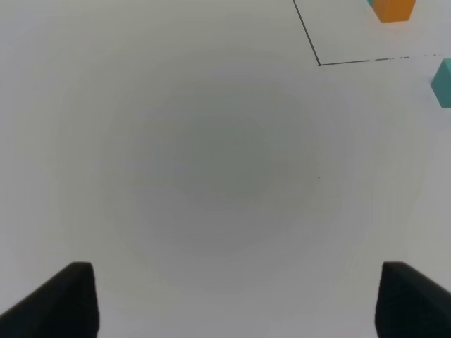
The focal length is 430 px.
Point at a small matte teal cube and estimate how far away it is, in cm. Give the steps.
Position in the image: (440, 84)
Edge pixels: (441, 63), (441, 105)
Size in the image = 105 - 63 = 42 px
True size ≈ 5.0 cm
Depth = focal length × true size / size in the image = 430 × 5.0 / 42 = 51.2 cm
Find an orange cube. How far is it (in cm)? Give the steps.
Position in the image: (390, 10)
Edge pixels: (375, 11), (411, 11)
Size in the image = 411 - 375 = 36 px
True size ≈ 4.8 cm
Depth = focal length × true size / size in the image = 430 × 4.8 / 36 = 57.3 cm
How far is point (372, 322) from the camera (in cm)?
34.1
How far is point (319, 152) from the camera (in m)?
0.451
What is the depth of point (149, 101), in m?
0.492
